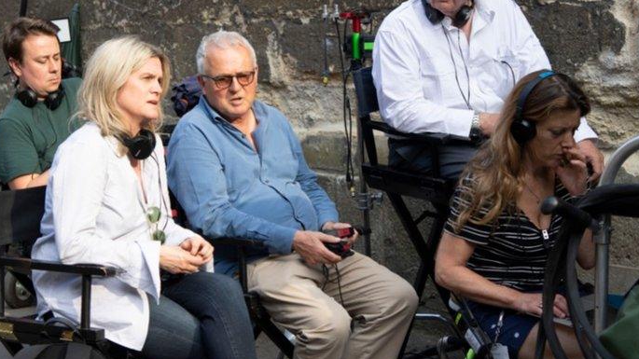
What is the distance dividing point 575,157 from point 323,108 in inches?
102

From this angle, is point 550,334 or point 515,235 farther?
point 515,235

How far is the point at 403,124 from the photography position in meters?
4.90

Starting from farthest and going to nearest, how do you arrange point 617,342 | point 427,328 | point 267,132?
1. point 427,328
2. point 267,132
3. point 617,342

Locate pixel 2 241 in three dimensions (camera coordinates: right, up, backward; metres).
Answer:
(-1.06, -0.21, -4.25)

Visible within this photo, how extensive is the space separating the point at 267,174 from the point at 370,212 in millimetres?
1623

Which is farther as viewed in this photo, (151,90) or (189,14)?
(189,14)

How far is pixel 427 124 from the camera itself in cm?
483

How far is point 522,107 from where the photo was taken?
3982mm

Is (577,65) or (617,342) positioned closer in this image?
(617,342)

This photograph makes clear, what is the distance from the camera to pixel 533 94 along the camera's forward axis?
3979mm

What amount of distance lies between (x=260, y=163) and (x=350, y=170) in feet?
4.90

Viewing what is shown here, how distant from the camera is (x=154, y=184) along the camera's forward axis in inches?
173

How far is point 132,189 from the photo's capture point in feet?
13.9

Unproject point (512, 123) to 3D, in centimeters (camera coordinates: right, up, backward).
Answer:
(60, 18, -402)

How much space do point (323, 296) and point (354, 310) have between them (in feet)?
0.69

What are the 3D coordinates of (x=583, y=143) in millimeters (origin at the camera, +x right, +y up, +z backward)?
(967, 133, -4709)

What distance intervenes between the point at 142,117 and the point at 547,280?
5.66 feet

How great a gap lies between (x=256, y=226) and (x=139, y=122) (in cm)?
54

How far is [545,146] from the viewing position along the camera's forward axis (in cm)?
404

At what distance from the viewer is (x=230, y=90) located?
4.65 meters

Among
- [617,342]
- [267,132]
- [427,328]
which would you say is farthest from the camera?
[427,328]

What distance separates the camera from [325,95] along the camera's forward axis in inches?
257
